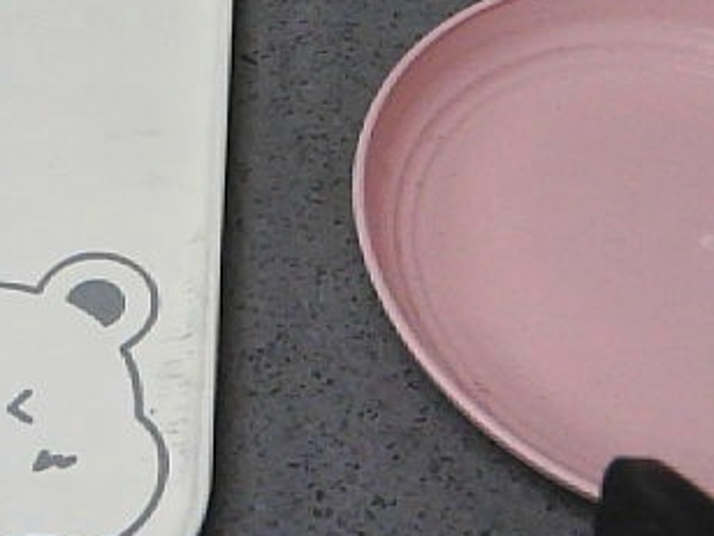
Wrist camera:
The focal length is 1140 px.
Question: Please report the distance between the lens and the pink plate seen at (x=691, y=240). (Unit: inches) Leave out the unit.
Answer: 14.0

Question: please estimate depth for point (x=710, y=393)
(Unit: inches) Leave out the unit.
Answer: 12.9

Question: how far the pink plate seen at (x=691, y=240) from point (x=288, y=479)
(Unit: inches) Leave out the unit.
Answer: 5.7

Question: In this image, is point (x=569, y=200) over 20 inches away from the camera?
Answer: No.

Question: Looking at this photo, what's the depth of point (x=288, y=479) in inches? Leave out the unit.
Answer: 11.9

